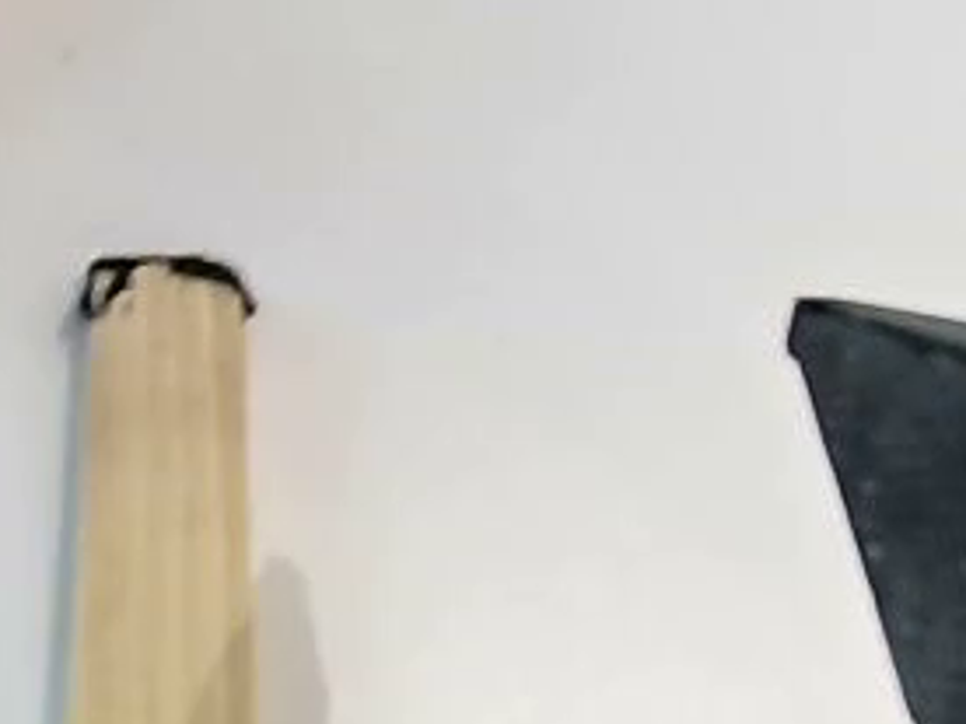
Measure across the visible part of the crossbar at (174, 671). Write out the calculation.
True size ≈ 2.5 cm
Opposite edges: (64, 671), (257, 671)
Size in pixels = 257 - 64 = 193 px
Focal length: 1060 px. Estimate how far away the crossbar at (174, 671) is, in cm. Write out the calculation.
Depth = focal length × true size / size in pixels = 1060 × 2.5 / 193 = 13.7 cm
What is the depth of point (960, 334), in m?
0.079
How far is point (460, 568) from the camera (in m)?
0.165
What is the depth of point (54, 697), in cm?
14.3
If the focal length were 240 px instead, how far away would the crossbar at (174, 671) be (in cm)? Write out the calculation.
Depth = focal length × true size / size in pixels = 240 × 2.5 / 193 = 3.1 cm
